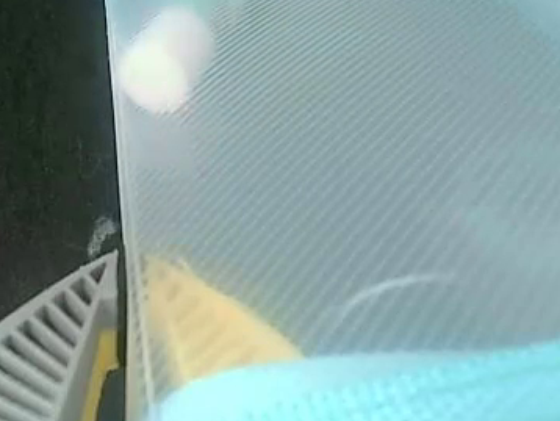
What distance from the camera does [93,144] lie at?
250 millimetres

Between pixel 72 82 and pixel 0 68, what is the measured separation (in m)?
0.026

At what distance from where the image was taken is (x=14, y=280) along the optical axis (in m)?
0.255

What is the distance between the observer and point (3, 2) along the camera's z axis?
0.237m

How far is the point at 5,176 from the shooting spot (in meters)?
0.248

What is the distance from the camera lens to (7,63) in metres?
0.241

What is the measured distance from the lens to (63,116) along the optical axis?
24.7 centimetres

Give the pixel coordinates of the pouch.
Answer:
[374,149]

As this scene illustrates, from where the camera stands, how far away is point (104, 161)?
25.2 cm

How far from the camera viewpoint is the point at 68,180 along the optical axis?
0.825 feet

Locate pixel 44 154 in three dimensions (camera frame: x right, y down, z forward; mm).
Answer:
(-85, -20, 249)

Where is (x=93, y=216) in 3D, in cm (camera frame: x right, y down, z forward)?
(-6.8, 0.2, 25.5)
